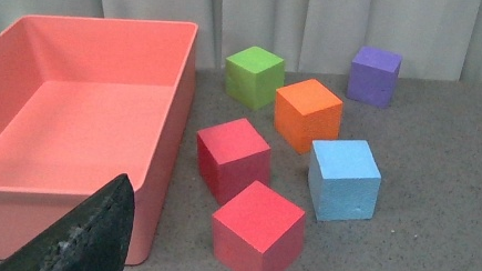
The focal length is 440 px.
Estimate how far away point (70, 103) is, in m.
0.61
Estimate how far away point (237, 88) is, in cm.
63.4
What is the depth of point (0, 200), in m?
0.34
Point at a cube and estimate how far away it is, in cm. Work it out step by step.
Position in the image: (258, 229)
Edge pixels: (224, 205), (293, 260)
Apparent size = sqrt((293 - 224)^2 + (260 - 205)^2) = 88 px
True size ≈ 8.2 cm
Distance from the camera = focal length * true size / apparent size = 440 * 8.2 / 88 = 41.0 cm
